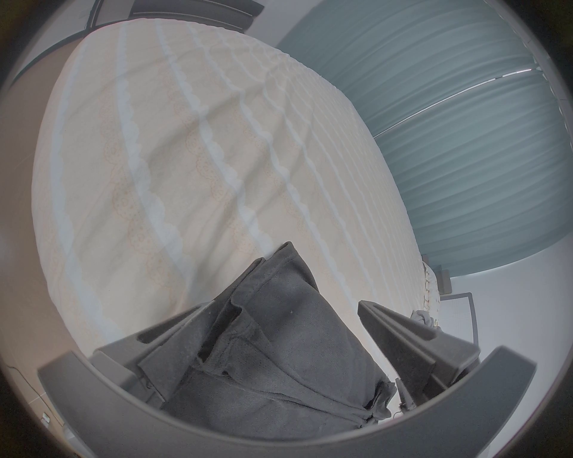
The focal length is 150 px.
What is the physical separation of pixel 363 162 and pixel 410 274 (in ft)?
1.894

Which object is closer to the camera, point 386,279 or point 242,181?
point 242,181

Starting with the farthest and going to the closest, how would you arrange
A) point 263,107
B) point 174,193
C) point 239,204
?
point 263,107 → point 239,204 → point 174,193

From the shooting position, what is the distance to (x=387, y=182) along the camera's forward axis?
688 millimetres

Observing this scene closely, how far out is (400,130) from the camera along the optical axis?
41.46 inches

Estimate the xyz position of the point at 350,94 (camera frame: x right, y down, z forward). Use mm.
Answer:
(624, -1311, 1143)

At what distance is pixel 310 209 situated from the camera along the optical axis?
215 millimetres

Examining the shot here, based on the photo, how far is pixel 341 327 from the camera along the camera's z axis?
18.3 centimetres

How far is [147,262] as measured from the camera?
3.38 inches

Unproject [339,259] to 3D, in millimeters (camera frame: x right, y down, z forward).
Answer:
(83, 46, 231)

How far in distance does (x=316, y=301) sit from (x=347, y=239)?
13.6 centimetres

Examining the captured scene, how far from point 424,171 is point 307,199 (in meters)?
1.606

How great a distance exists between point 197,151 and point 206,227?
76 mm

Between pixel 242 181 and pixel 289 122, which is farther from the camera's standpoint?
pixel 289 122

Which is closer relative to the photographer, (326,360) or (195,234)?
(195,234)

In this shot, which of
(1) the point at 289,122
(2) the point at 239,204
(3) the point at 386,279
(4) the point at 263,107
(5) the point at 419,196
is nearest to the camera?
(2) the point at 239,204

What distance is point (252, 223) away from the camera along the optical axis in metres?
0.150

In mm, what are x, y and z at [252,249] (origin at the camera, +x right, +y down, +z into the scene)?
(-31, 19, 144)

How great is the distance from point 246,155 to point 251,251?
10.9 centimetres

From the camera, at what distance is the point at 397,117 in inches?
39.59

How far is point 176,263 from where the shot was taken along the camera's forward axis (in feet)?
0.326

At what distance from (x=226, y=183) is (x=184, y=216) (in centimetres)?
5.1

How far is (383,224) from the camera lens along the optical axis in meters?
0.432
